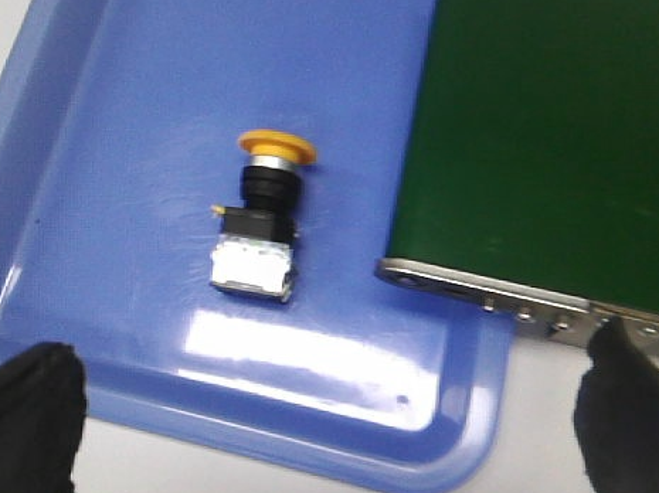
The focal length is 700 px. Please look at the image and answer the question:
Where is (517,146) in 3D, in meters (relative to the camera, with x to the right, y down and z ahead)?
(0.076, -0.040, 0.282)

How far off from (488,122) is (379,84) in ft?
0.32

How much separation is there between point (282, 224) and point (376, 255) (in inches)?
2.01

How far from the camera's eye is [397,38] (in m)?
0.37

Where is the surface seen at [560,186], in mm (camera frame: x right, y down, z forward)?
(91, -24, 275)

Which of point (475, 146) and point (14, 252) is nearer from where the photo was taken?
point (475, 146)

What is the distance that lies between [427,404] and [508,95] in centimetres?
14.0

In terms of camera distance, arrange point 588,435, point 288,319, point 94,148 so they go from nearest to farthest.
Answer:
point 588,435
point 288,319
point 94,148

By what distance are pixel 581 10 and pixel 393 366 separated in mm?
177

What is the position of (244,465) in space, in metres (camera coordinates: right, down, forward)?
(-0.038, 0.098, 0.315)

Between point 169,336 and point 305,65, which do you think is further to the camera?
point 305,65

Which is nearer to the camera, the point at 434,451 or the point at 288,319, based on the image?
the point at 434,451

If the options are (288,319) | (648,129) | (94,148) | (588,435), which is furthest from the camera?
(94,148)

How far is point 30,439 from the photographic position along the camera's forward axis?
98 millimetres

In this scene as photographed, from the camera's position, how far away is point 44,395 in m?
0.10

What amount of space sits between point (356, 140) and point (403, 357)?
0.373 ft

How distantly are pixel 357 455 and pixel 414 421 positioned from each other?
0.123 ft

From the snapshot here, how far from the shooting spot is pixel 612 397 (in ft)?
0.35

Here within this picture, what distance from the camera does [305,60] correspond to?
375 millimetres

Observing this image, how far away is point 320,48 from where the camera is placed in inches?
14.80

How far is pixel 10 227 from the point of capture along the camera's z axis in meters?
0.35

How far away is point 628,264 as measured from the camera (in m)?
0.26

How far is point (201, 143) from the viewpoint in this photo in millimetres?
365
